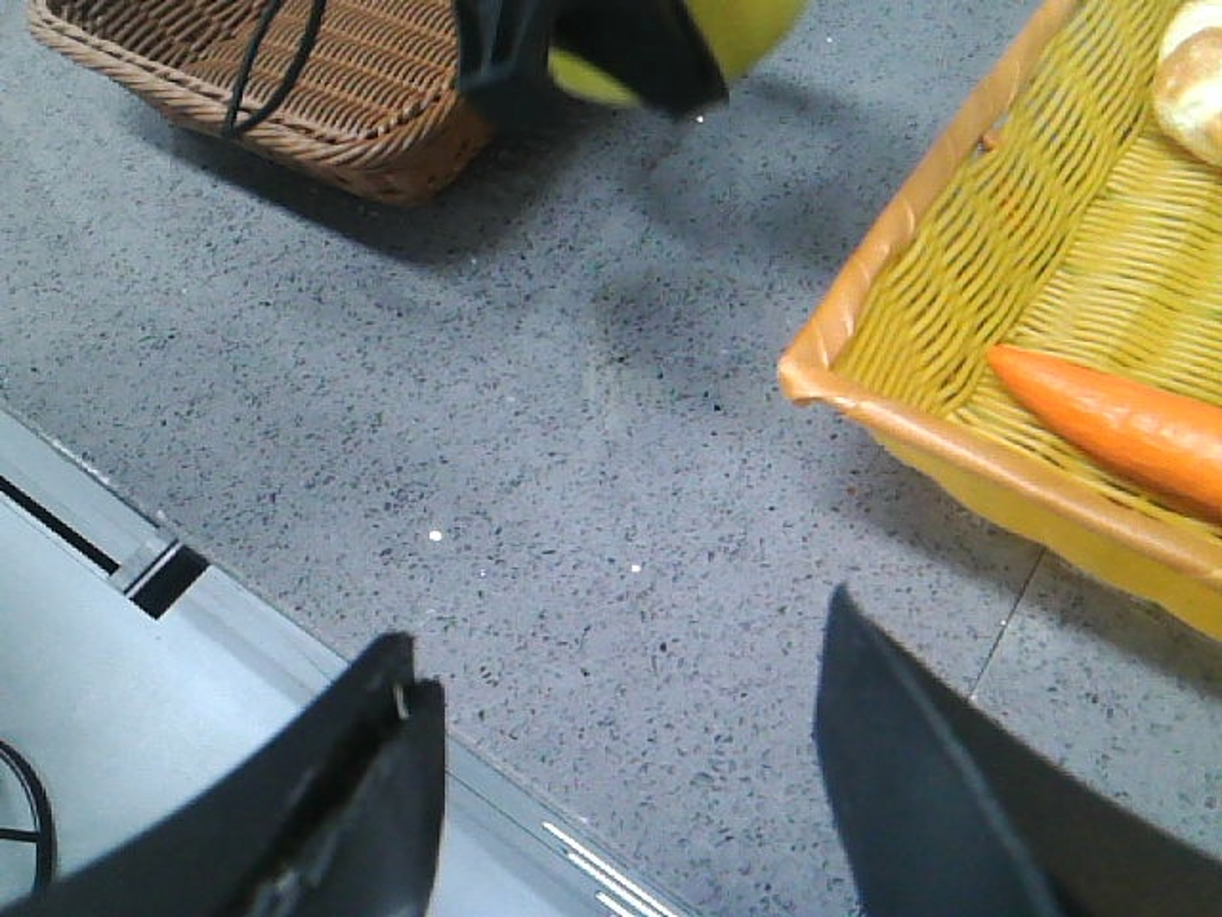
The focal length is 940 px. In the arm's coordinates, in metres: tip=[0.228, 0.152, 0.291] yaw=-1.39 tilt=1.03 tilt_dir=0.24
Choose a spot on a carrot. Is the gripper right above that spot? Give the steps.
Carrot: at (1156, 438)
Where the gripper would land: below the picture
Error right in the picture ≈ 0.145 m
Error up in the picture ≈ 0.125 m
Picture right, in the arm's axes = (cos(yaw), sin(yaw)) = (cos(-1.39), sin(-1.39)) = (0.180, -0.984)
Picture up, in the arm's axes = (-sin(yaw), cos(yaw)) = (0.984, 0.180)
Move = error right * picture right + error up * picture up = 0.145 * (0.180, -0.984) + 0.125 * (0.984, 0.180) = (0.149, -0.120) m
Goal = tip + move = (0.228, 0.152) + (0.149, -0.120) = (0.377, 0.032) m
Length of the move = sqrt(0.149^2 + (-0.120)^2) = 0.191 m
Lined up (within 0.02 m)? 0.191 >= 0.02, so no
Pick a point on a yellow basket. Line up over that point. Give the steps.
Yellow basket: at (1054, 228)
Where the gripper would land: below the picture
Error right in the picture ≈ 0.152 m
Error up in the picture ≈ 0.235 m
Picture right, in the arm's axes = (cos(yaw), sin(yaw)) = (cos(-1.39), sin(-1.39)) = (0.180, -0.984)
Picture up, in the arm's axes = (-sin(yaw), cos(yaw)) = (0.984, 0.180)
Move = error right * picture right + error up * picture up = 0.152 * (0.180, -0.984) + 0.235 * (0.984, 0.180) = (0.259, -0.107) m
Goal = tip + move = (0.228, 0.152) + (0.259, -0.107) = (0.487, 0.045) m
Length of the move = sqrt(0.259^2 + (-0.107)^2) = 0.280 m
Lined up before the move (within 0.02 m)? 0.280 >= 0.02, so no
